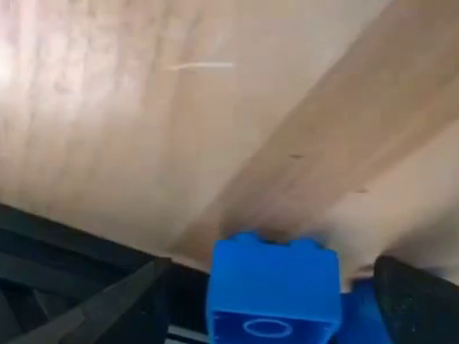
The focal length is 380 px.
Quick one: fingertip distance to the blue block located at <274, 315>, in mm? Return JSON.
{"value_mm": 19}
